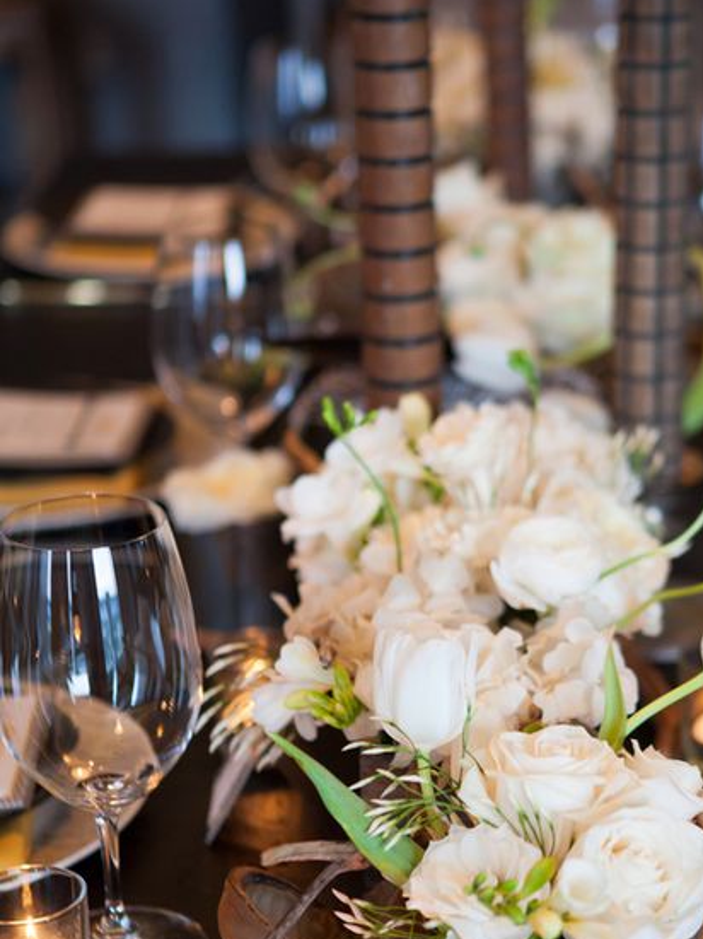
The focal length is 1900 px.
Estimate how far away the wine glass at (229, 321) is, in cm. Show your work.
Edges: (166, 240), (263, 433)
Actual size ~ 16.5 cm
Apparent size = sqrt((263 - 166)**2 + (433 - 240)**2) = 216 px
Distance from the camera = focal length * actual size / apparent size = 1900 * 16.5 / 216 = 145.1 cm
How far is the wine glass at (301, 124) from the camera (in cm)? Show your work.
Edges: (268, 40), (325, 227)
Actual size ~ 22.9 cm
Apparent size = sqrt((325 - 268)**2 + (227 - 40)**2) = 195 px
Distance from the camera = focal length * actual size / apparent size = 1900 * 22.9 / 195 = 223.1 cm
